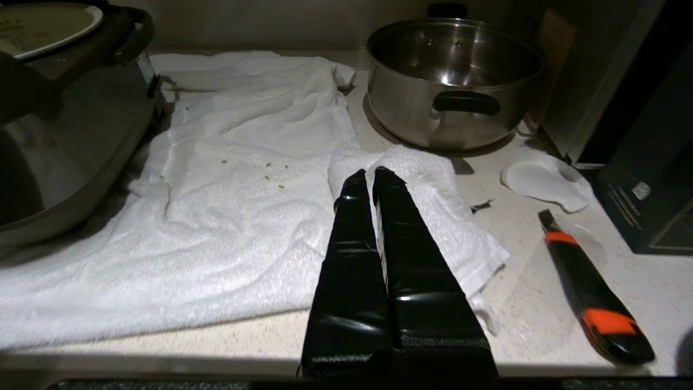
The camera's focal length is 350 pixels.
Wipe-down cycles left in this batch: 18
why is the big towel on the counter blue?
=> It's not blue, it's white.
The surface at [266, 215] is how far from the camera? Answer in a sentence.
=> In this image, the depth of the surface at [266, 215] is roughly 16.0 inches.
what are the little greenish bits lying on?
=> The white towel.
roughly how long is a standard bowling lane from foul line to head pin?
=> 60 feet, about 18.3 m.
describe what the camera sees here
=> A black-taped gripper reaches over a counter with white towels, a steel pot with black handles, and a black-and-orange tool on the right.
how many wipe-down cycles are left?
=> There are 18 wipe-down cycles left.
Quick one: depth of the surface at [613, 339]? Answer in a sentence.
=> Seen from the camera, the surface at [613, 339] lies at a depth of 11.7 inches.
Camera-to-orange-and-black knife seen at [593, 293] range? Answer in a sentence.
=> The range from the camera to the orange-and-black knife seen at [593, 293] is 13.1 inches.
